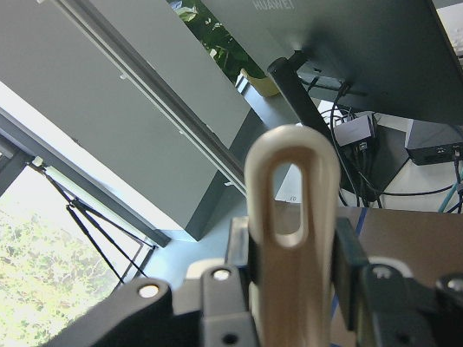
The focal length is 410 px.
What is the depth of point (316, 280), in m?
0.151
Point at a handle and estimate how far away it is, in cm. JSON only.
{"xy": [291, 292], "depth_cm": 15.4}
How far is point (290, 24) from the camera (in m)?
0.666
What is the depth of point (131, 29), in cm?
176.5
